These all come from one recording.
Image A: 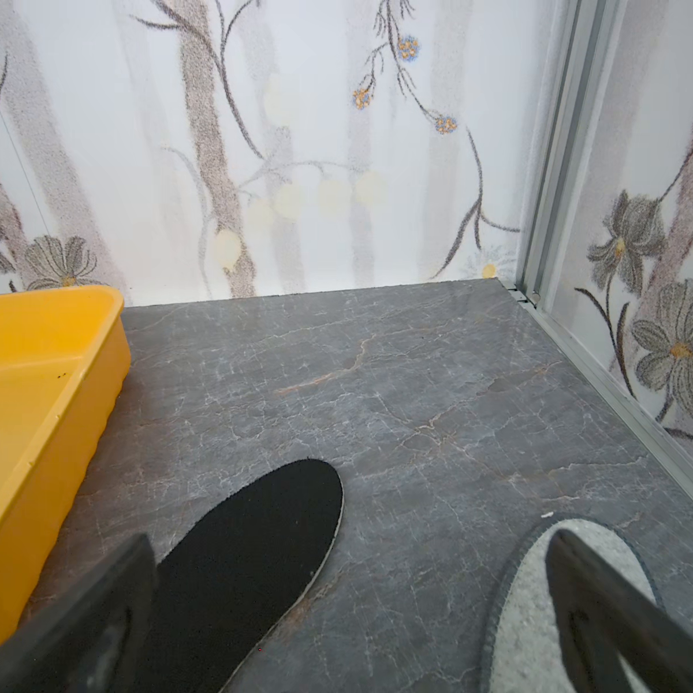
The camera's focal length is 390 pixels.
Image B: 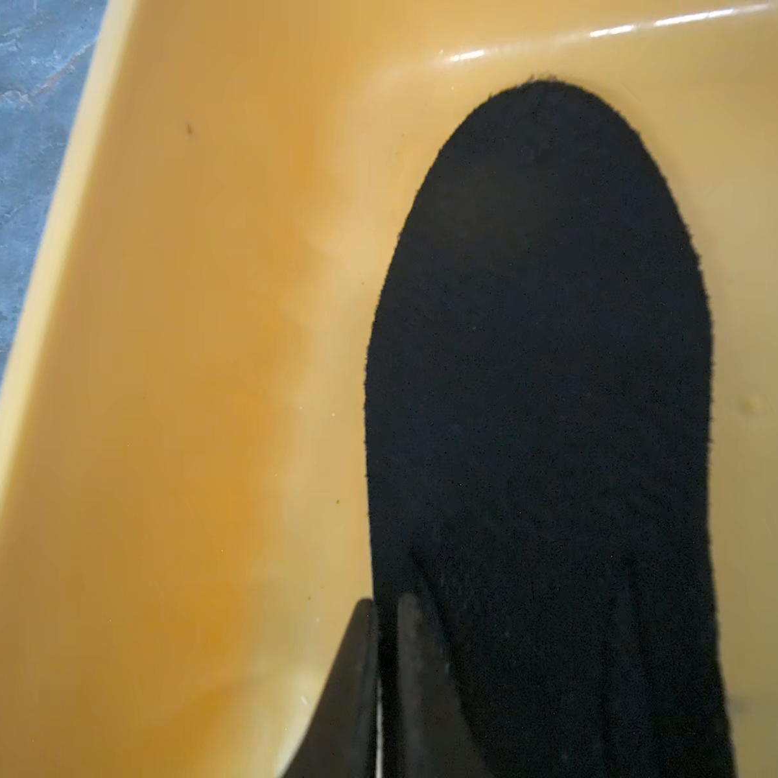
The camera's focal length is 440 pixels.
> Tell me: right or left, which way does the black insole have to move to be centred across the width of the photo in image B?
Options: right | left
left
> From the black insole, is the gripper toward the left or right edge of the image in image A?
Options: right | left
right
